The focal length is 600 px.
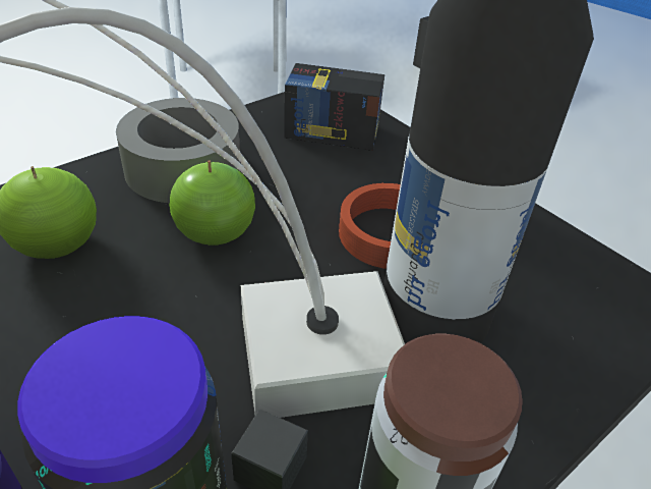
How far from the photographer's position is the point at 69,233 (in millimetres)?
473

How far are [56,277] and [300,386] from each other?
0.236m

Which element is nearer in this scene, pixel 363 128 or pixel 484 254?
pixel 484 254

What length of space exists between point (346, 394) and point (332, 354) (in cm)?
2.9

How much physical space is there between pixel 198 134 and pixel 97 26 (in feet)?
0.317

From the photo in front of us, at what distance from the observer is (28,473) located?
36.5 centimetres

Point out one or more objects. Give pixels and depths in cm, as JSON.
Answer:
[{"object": "jar", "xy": [441, 417], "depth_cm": 25.6}, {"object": "box", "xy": [333, 106], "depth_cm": 62.6}]

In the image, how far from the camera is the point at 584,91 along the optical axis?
252.5 cm

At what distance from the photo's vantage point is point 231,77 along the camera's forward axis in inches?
96.09

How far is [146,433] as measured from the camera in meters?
0.224

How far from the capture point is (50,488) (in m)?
0.228

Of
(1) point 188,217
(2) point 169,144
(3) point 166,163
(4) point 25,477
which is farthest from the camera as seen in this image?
(2) point 169,144

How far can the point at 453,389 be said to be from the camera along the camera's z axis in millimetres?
267

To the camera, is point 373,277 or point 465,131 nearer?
point 465,131

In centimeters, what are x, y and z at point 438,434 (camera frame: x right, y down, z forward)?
(4.7, 7.9, 25.0)

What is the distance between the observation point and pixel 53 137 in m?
2.049

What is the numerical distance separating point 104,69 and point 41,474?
2470mm

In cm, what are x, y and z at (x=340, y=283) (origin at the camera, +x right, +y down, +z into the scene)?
(1.1, 2.9, 44.3)
